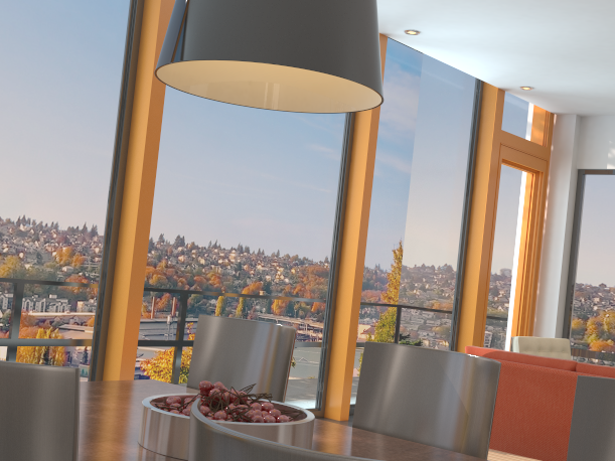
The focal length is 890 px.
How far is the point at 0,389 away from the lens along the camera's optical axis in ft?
4.79

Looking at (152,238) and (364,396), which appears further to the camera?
(152,238)

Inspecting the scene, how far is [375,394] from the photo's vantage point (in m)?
2.74

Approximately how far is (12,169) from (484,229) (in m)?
4.94

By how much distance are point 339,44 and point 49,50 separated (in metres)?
3.64

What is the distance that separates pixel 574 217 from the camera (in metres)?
9.63

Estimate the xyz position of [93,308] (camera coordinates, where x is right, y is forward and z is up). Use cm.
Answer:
(-132, 554, -48)

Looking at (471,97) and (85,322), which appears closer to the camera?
(85,322)

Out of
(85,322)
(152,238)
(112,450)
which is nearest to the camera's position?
(112,450)

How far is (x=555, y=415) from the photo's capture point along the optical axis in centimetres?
443

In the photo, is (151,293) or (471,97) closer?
(151,293)

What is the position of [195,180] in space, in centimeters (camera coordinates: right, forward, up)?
(-76, 612, 34)

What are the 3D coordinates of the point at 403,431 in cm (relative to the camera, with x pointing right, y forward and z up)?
(29, 270, -61)

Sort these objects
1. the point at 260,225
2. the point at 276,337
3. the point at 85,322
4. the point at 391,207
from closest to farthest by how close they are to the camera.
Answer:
the point at 276,337 → the point at 85,322 → the point at 260,225 → the point at 391,207

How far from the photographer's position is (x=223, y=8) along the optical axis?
1.99 metres

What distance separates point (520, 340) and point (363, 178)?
179 cm

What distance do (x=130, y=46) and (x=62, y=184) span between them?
0.99 metres

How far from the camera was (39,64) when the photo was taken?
5.20 metres

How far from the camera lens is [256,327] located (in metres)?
3.23

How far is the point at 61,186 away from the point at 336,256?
2.59 meters

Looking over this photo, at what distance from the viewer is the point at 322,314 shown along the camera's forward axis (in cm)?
719

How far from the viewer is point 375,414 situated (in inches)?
107

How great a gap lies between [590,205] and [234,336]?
7.16 meters
